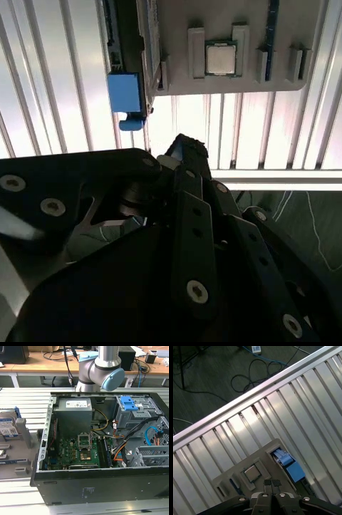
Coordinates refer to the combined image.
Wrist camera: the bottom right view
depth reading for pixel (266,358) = 48.5 in
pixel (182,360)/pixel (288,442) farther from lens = Pixel (182,360)
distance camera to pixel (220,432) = 14.7 in
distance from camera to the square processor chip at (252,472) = 13.9 in
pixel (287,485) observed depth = 14.2 in
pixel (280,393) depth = 15.1 in
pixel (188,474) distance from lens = 14.6 in
